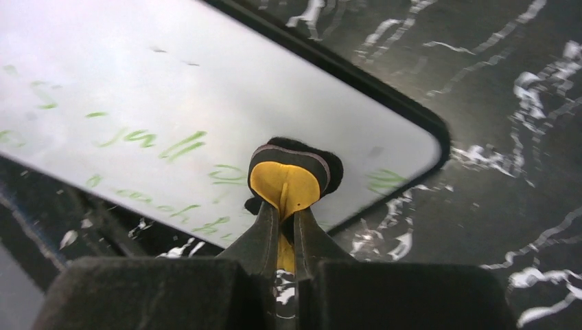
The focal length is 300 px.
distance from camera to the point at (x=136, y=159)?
approximately 177 mm

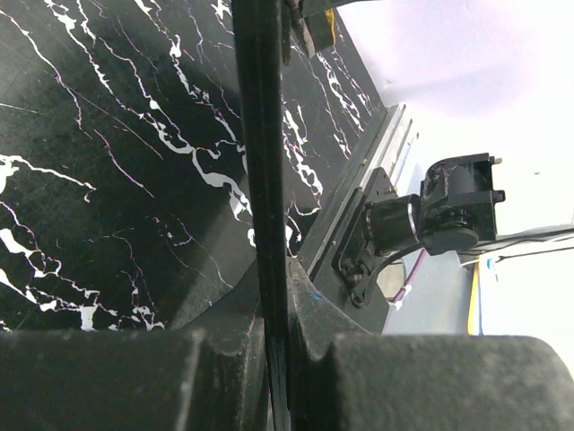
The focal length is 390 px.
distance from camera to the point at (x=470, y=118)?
approximately 647 mm

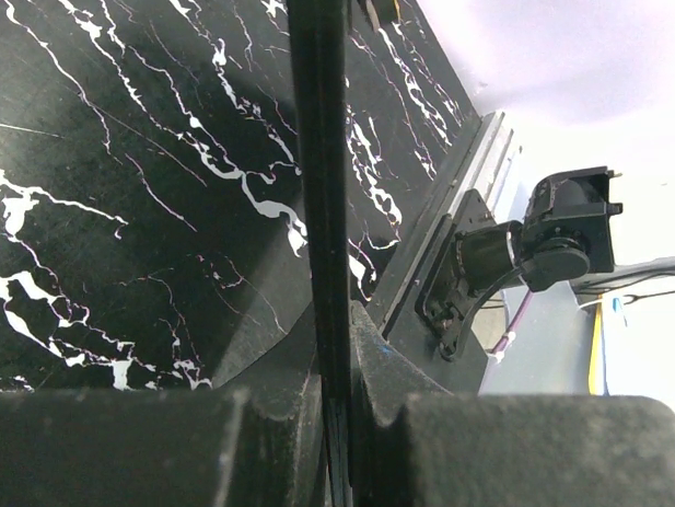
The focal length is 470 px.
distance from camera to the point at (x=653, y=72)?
approximately 551 mm

